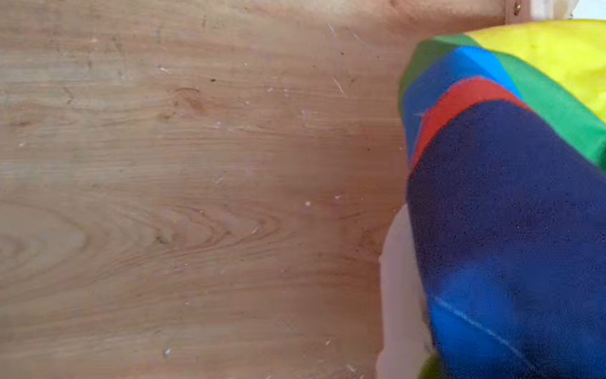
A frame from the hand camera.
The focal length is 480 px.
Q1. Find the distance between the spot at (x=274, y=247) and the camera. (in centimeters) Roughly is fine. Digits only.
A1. 29

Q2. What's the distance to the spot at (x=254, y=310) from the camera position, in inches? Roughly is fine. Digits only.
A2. 11

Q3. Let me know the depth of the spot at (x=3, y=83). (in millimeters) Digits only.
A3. 337

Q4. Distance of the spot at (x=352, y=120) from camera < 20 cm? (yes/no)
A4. No.

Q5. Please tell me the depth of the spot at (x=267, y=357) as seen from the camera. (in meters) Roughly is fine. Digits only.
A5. 0.27

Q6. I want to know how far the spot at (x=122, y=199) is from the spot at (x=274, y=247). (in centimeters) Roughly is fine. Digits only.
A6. 9

